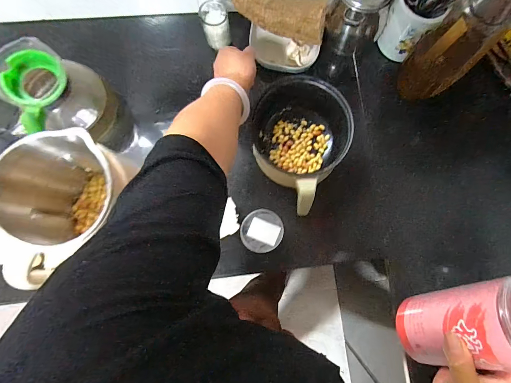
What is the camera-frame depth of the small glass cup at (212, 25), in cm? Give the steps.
Edge pixels: (209, 0), (223, 47)
True size across the line of sight ~ 10.0 cm
Apparent size = sqrt((223 - 209)**2 + (47 - 0)**2) = 49 px
Focal length ~ 290 px
Distance from the camera = focal length * true size / apparent size = 290 * 10.0 / 49 = 59.2 cm
